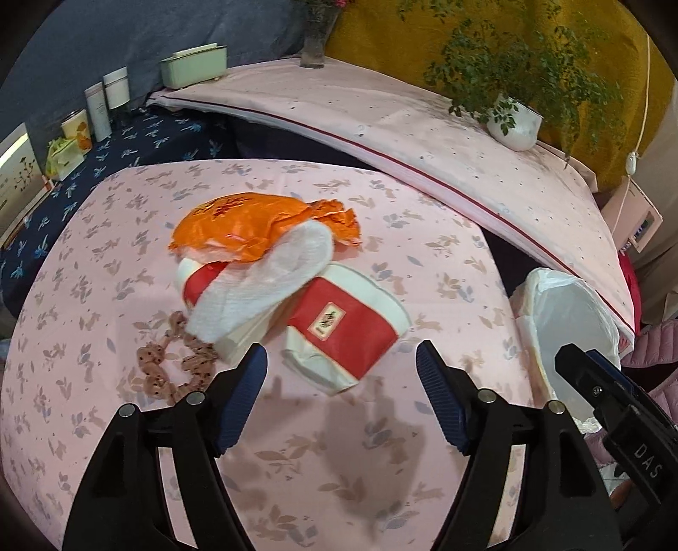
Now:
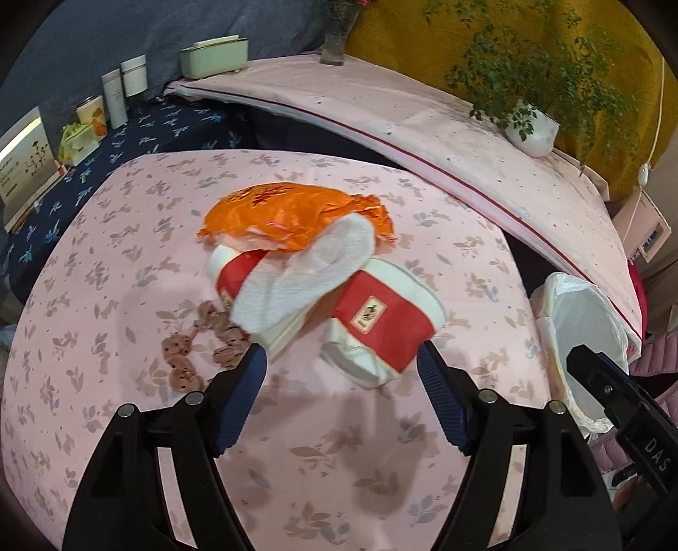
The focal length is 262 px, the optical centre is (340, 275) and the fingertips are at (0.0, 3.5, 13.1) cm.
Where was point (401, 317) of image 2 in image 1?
[360, 323]
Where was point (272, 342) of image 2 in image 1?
[231, 349]
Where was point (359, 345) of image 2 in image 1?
[316, 351]
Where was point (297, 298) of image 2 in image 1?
[249, 307]
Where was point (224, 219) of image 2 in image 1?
[188, 232]
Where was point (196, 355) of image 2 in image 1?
[169, 363]
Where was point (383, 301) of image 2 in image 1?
[342, 307]
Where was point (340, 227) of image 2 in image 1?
[296, 235]
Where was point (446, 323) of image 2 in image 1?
[414, 327]
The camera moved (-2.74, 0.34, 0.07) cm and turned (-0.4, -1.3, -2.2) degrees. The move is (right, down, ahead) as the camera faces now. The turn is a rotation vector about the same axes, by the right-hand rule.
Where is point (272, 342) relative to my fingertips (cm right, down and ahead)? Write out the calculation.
Match in image 1: (231, 349)
Lens distortion: too large to triangulate
Depth by eye ≈ 15.6 cm
Right of the camera ≈ -4.2 cm
Down from the camera ≈ 4.2 cm
From the fingertips = (right, down, depth) − fingertips = (-4.2, 4.2, 15.6) − (0.0, 3.5, 13.1) = (-4.2, 0.7, 2.5) cm
Between the fingers? no
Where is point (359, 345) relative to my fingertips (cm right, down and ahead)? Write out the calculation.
Match in image 1: (316, 351)
Lens distortion: small
Corrected for the turn = (316, 351) rotated by (0.4, 1.3, 2.2) degrees = (319, 348)
Shift in x = 319 − 359 = -40 px
Pixels from centre = 319 − 340 = -21 px
Depth = (focal length × move right − pixels from centre × move ahead) / shift = (262 × (-2.74) − (-21) × 0.07) / (-40) = (-717.88 − (-1.47)) / (-40) = -716.41 / (-40) = 17.9 cm
Right of the camera = (x − centre x) × depth / focal length = (359 − 340) × 17.9 / 262 = 1.3 cm
Down from the camera = (y − centre y) × depth / focal length = (345 − 275) × 17.9 / 262 = 4.8 cm
From the fingertips = (right, down, depth) − fingertips = (1.3, 4.8, 17.9) − (0.0, 3.5, 13.1) = (1.3, 1.3, 4.8) cm
Between the fingers? no
